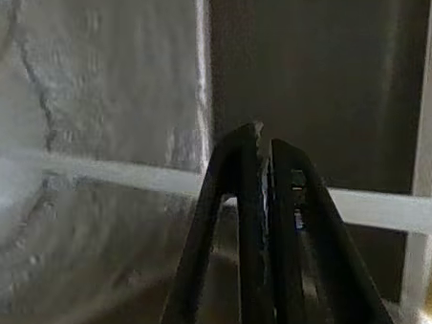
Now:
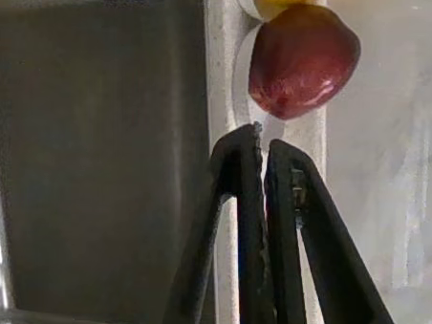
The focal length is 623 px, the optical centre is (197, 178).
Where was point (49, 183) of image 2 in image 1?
[256, 25]
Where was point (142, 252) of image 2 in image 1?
[343, 102]
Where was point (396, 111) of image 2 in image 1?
out of view
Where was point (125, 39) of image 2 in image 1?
out of view
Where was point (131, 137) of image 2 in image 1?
out of view
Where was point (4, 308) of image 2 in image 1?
[202, 146]
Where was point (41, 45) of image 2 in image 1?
out of view
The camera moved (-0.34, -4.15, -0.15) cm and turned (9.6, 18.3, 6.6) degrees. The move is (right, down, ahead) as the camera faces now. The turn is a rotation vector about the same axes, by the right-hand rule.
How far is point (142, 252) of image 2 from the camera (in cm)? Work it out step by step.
Match in image 1: (343, 102)
Lens distortion: small
Corrected for the turn = (343, 102) rotated by (-9.6, -18.3, -6.6) degrees = (138, 203)
Disparity in y = 203 − 252 = -49 px
Pixels from centre = 203 − 178 = 25 px
Depth = (focal length × move down − pixels from centre × move ahead) / disparity = (623 × (-4.15) − 25 × (-0.15)) / (-49) = (-2585.45 − (-3.75)) / (-49) = -2581.7 / (-49) = 52.7 cm
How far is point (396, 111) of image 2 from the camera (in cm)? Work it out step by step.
Match in image 1: out of view, so can't triangulate
Depth ≈ 54.1 cm
